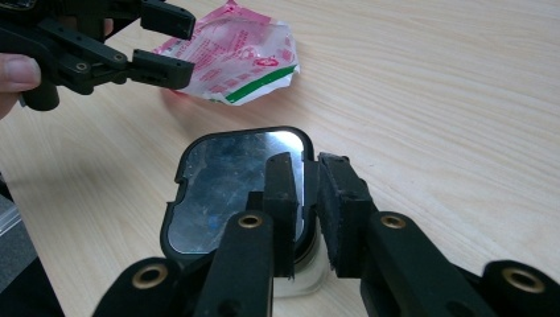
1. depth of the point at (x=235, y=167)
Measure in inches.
5.8
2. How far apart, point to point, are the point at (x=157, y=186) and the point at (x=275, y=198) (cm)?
21.7
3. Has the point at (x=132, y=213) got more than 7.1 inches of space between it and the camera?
Yep
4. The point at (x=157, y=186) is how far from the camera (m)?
0.263
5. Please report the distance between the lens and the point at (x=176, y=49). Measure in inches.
12.9
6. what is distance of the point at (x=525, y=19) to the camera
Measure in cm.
28.7
